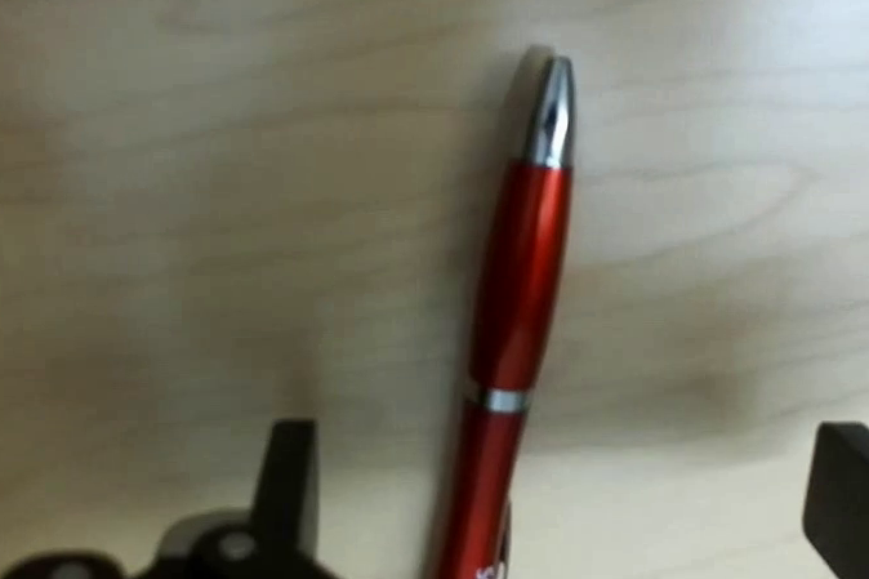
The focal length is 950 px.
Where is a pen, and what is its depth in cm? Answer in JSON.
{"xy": [518, 270], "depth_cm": 15.1}
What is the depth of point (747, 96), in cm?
15.1
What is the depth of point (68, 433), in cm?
16.7
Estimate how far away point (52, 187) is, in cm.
14.9
